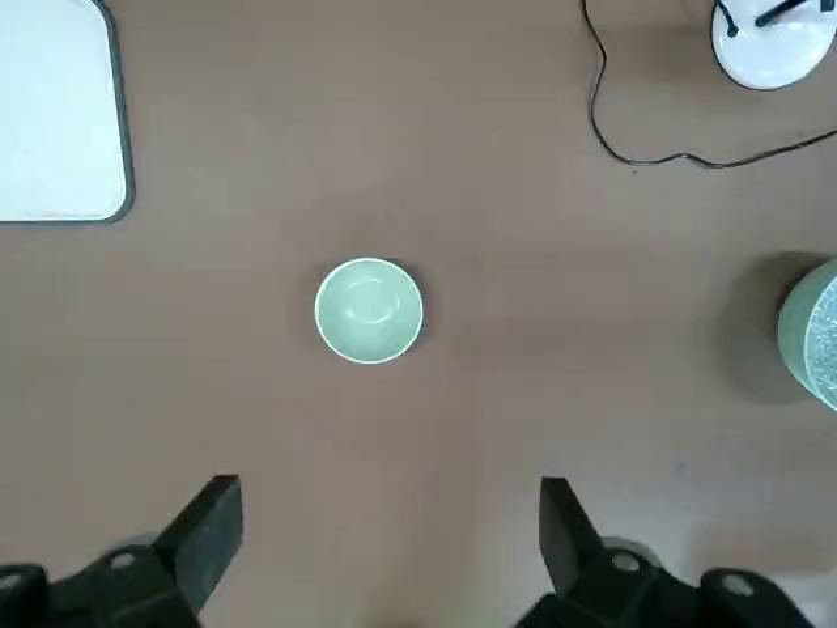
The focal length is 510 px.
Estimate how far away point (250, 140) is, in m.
0.58
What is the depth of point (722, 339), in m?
0.65
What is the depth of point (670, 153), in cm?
59.7
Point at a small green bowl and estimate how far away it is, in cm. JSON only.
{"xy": [368, 304], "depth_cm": 59.8}
